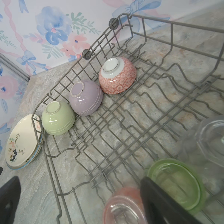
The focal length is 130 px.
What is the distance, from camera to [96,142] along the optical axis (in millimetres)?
361

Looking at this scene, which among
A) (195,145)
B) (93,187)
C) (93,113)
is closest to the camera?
(195,145)

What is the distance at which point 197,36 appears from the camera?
1.271 ft

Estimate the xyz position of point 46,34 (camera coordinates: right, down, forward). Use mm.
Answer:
(-280, -314, 489)

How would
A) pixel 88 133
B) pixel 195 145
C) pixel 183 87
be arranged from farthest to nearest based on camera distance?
pixel 88 133
pixel 183 87
pixel 195 145

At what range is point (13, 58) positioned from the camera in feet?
1.965

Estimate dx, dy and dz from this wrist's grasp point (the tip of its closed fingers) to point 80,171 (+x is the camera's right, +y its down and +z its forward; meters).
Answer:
(-0.065, 0.106, 0.251)

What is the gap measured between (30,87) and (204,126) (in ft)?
2.448

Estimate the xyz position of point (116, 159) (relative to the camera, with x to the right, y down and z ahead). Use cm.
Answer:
(0.8, 11.1, 32.4)

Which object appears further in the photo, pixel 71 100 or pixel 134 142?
pixel 71 100

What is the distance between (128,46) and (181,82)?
8.66 inches

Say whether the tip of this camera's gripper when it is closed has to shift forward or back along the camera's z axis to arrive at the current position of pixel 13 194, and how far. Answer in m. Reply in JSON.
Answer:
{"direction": "back", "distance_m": 0.028}

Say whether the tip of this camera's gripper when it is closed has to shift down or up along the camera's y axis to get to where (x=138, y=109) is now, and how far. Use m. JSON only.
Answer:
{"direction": "up", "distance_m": 0.055}

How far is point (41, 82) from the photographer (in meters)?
0.615

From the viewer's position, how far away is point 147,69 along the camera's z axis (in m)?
0.389

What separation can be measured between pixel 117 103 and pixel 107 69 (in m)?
0.095

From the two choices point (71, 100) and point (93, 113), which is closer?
point (71, 100)

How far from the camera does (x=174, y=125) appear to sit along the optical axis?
31.6cm

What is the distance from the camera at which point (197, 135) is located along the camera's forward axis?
206 millimetres

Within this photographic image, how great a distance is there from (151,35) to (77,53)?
310 millimetres

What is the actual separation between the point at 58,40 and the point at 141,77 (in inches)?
15.54

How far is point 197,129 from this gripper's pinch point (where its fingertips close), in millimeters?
183

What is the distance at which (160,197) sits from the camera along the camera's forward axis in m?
0.081

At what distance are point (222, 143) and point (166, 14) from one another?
1.335ft

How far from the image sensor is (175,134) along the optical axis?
0.992 feet

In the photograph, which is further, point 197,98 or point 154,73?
point 154,73

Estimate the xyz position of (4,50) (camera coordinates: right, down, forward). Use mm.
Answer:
(-568, -310, 553)
